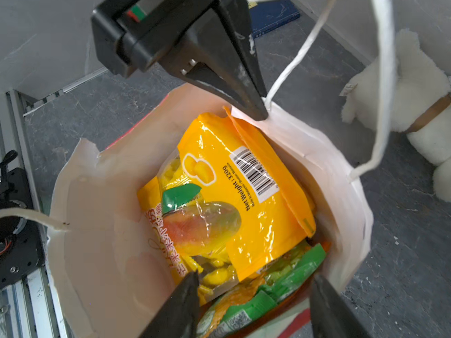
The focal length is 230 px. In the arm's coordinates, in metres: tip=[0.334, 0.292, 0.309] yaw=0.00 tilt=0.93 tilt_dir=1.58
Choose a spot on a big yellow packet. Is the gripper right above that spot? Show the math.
Big yellow packet: pixel (243, 195)
Going straight down, the gripper lands at: (255, 278)
Gap right in the picture ≈ -0.010 m
Gap up in the picture ≈ 0.057 m
Picture right, in the arm's axes = (cos(yaw), sin(yaw)) = (cos(0.00), sin(0.00)) = (1.000, 0.000)
Picture up, in the arm's axes = (-sin(yaw), cos(yaw)) = (0.000, 1.000)
Move = gap right × picture right + gap up × picture up = -0.010 × (1.000, 0.000) + 0.057 × (0.000, 1.000) = (-0.010, 0.057) m
Goal = tip + move = (0.334, 0.292) + (-0.010, 0.057) = (0.324, 0.349) m
Distance to move = √((-0.010)² + 0.057²) = 0.058 m
Lined up (within 0.02 m)? 0.058 ≥ 0.02, so no
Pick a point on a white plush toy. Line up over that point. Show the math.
White plush toy: pixel (439, 113)
Going straight down, the gripper lands at: (255, 278)
Gap right in the picture ≈ 0.297 m
Gap up in the picture ≈ 0.217 m
Picture right, in the arm's axes = (cos(yaw), sin(yaw)) = (cos(0.00), sin(0.00)) = (1.000, 0.000)
Picture up, in the arm's axes = (-sin(yaw), cos(yaw)) = (0.000, 1.000)
Move = gap right × picture right + gap up × picture up = 0.297 × (1.000, 0.000) + 0.217 × (0.000, 1.000) = (0.297, 0.217) m
Goal = tip + move = (0.334, 0.292) + (0.297, 0.217) = (0.631, 0.509) m
Distance to move = √(0.297² + 0.217²) = 0.368 m
Already lined up (within 0.02 m)? 0.368 ≥ 0.02, so no
